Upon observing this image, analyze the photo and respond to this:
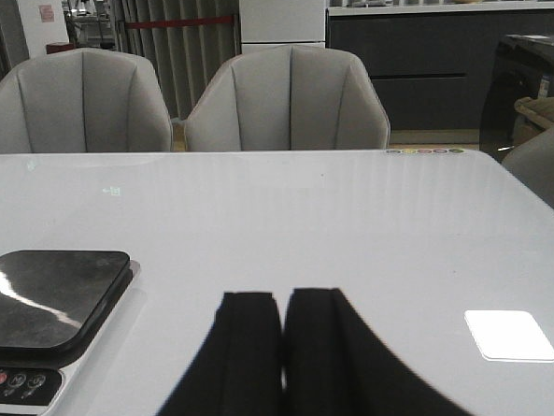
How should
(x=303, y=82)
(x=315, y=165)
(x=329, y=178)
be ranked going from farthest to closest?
(x=303, y=82) → (x=315, y=165) → (x=329, y=178)

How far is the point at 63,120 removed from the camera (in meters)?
1.168

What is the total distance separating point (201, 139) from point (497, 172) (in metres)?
0.643

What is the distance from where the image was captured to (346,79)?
1.080 meters

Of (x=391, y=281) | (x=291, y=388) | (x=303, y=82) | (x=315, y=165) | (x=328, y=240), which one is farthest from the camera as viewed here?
(x=303, y=82)

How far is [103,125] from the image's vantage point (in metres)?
1.168

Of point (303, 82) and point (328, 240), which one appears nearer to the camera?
point (328, 240)

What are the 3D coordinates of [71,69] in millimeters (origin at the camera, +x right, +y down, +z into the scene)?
(-520, -350, 1160)

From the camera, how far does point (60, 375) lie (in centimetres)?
33.1

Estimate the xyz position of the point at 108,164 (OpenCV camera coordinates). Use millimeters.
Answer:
(-305, -78, 833)

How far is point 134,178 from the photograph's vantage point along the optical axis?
2.507ft

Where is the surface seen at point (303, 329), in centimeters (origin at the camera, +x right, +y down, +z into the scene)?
(0.5, 2.5, 9.7)

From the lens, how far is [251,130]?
3.767ft

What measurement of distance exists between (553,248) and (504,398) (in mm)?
253

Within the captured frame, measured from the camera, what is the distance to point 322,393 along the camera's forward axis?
0.259ft

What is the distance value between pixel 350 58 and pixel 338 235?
0.670 meters

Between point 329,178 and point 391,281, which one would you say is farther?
point 329,178

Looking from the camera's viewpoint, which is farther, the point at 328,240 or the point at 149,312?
the point at 328,240

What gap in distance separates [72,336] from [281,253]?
0.242 meters

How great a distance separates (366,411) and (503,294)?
17.00 inches

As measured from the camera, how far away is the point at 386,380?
0.249ft

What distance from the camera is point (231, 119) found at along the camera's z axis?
112.8 cm

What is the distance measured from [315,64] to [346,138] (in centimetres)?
20.1
